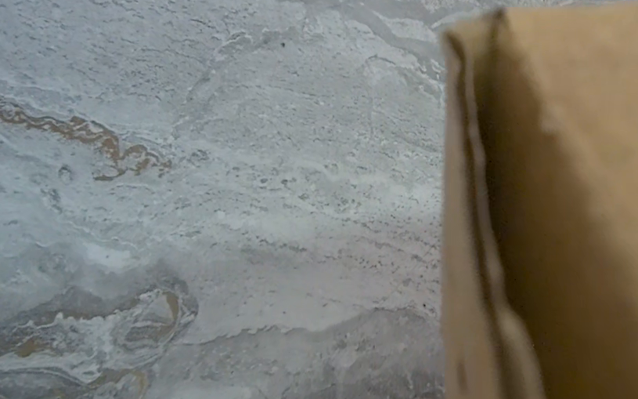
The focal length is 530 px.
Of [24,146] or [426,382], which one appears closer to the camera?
[426,382]

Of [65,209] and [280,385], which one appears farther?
[65,209]

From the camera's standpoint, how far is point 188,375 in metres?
0.207

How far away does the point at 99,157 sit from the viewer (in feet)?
0.792

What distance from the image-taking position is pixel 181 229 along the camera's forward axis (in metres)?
0.228

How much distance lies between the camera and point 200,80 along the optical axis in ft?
0.832

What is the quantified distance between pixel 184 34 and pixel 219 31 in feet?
0.048

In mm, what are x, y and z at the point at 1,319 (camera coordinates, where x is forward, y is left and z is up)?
(219, 105, -39)

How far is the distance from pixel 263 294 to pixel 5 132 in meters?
0.118

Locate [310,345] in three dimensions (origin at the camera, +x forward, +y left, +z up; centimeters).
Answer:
(20.8, 0.1, -5.2)

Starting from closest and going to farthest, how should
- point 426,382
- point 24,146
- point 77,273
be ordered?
point 426,382
point 77,273
point 24,146

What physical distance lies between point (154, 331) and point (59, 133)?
0.087 meters

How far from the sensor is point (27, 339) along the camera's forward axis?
0.709 ft

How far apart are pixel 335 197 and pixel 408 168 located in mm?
34

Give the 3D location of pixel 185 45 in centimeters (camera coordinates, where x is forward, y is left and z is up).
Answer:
(26.1, 5.5, 6.4)

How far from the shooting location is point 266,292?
0.711 ft

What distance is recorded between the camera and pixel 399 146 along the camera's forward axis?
0.780 ft

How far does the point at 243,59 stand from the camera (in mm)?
257

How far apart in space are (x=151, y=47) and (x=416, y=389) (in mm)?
180

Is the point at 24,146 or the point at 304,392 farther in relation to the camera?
the point at 24,146

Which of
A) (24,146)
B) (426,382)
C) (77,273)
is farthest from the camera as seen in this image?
(24,146)

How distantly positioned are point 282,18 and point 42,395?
0.170 m

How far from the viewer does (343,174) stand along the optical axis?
234mm
